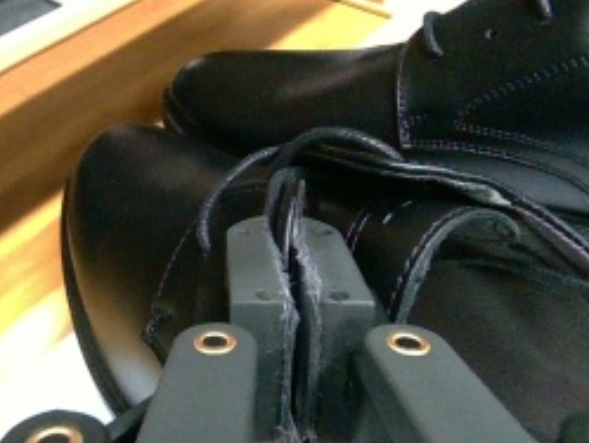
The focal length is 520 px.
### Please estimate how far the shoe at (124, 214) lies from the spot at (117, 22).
A straight line from the shoe at (124, 214) to the spot at (117, 22) would be 285 mm long.

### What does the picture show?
A grey gripper pinches part of a black leather lace-up shoe, with another black shoe beside it and light wood nearby.

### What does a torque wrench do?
It tightens a bolt or nut to a specific, set torque.

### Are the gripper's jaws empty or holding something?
Holding something

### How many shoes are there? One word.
Two

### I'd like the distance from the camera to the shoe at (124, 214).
The camera is separated from the shoe at (124, 214) by 181 mm.

